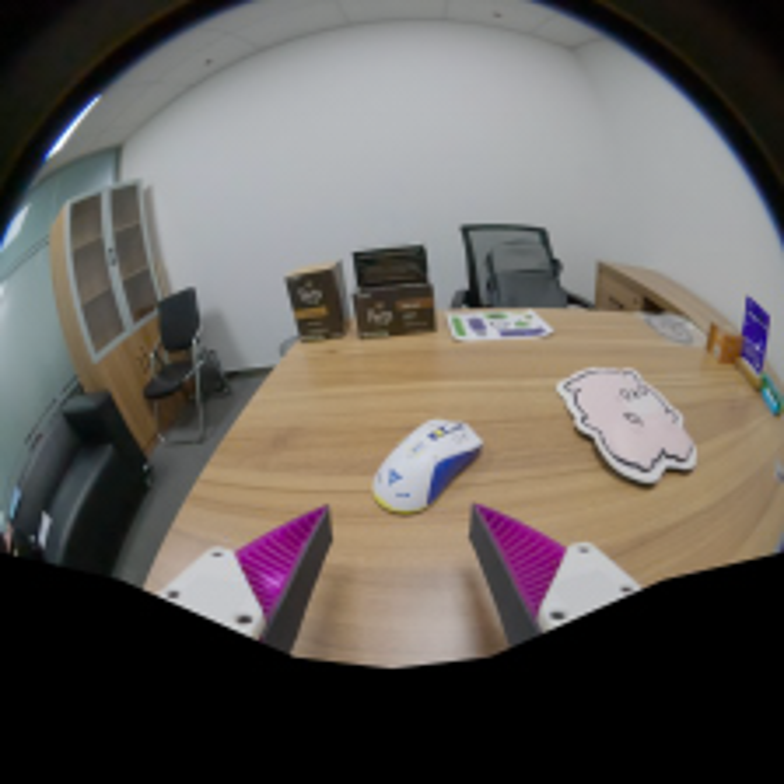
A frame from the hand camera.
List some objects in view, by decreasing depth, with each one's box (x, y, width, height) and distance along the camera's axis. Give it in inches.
1. black chair: [144, 287, 87, 157], 62.7 in
2. black chair: [452, 224, 140, 84], 44.1 in
3. colorful paper sheet: [448, 312, 105, 28], 23.4 in
4. brown cardboard box: [287, 262, 63, 78], 22.0 in
5. brown cardboard box: [354, 284, 84, 56], 21.8 in
6. white and blue computer mouse: [374, 420, 109, 94], 10.6 in
7. pink cartoon mouse pad: [556, 368, 140, 115], 10.5 in

